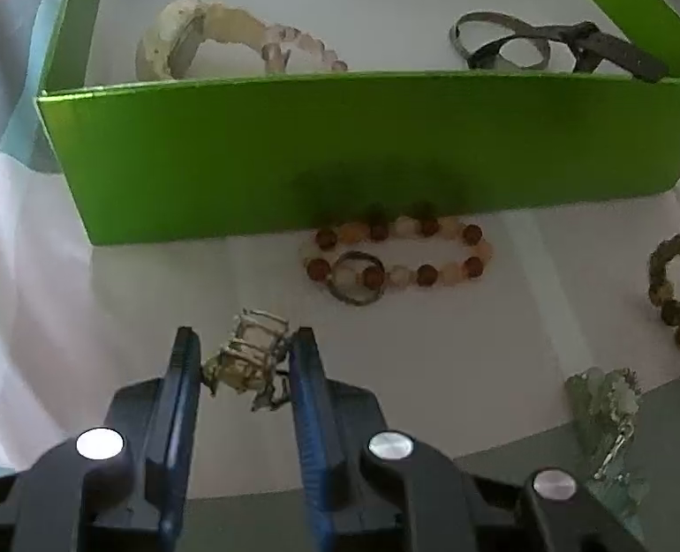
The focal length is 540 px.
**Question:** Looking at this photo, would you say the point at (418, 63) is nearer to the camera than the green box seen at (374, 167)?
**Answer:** No.

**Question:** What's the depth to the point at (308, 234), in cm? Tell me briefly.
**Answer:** From where the picture was taken, the point at (308, 234) is about 20.0cm away.

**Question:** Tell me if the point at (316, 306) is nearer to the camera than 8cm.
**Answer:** No.

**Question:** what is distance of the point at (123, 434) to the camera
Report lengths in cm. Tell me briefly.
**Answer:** The point at (123, 434) lies at roughly 8.4cm from the camera.

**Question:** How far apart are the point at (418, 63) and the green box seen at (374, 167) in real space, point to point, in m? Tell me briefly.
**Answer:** The straight-line distance between the point at (418, 63) and the green box seen at (374, 167) is 0.116m.

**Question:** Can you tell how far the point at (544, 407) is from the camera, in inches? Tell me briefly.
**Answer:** The z-distance from the camera to the point at (544, 407) is 7.1in.

